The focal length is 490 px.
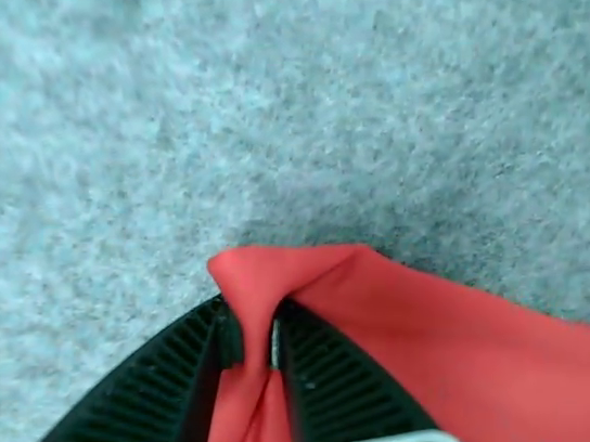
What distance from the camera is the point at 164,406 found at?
8.8cm

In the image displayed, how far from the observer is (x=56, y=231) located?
113 mm

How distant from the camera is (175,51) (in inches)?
3.94

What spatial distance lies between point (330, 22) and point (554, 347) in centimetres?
9.8

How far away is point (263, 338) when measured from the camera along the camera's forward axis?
122mm

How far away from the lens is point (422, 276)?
0.122 meters

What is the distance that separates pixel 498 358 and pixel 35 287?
119mm

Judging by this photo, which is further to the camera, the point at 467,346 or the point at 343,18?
the point at 467,346

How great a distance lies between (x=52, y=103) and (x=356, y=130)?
0.065 metres

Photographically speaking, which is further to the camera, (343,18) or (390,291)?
(390,291)

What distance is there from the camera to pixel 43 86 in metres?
0.101

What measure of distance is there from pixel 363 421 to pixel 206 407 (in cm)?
3.6

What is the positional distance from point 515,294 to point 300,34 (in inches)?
3.25

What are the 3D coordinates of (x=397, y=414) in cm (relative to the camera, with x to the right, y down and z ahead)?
(1.8, 3.4, 8.8)

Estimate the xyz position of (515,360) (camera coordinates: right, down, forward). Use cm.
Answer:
(5.7, 3.6, 13.2)

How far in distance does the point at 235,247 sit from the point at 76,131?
0.144 feet

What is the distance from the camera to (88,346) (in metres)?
0.126

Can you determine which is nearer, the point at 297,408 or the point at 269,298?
the point at 297,408

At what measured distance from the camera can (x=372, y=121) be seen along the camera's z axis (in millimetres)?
109

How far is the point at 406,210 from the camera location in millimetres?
117

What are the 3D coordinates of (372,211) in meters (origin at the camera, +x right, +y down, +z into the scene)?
(0.018, -0.002, 0.117)
